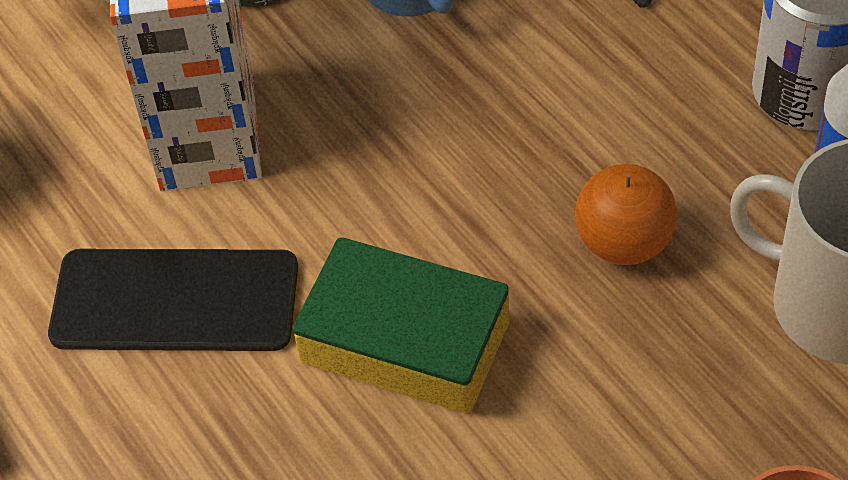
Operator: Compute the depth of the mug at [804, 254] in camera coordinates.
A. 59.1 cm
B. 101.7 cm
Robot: B.
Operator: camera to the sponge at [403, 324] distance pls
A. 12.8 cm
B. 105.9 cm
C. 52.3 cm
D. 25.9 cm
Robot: B.
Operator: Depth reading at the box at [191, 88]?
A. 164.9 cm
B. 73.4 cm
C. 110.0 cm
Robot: C.
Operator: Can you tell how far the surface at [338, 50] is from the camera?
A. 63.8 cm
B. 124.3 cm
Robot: B.
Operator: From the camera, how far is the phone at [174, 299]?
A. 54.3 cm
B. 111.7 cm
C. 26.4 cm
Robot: B.
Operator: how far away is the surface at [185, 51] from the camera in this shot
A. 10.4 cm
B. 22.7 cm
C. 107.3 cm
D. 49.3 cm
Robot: C.
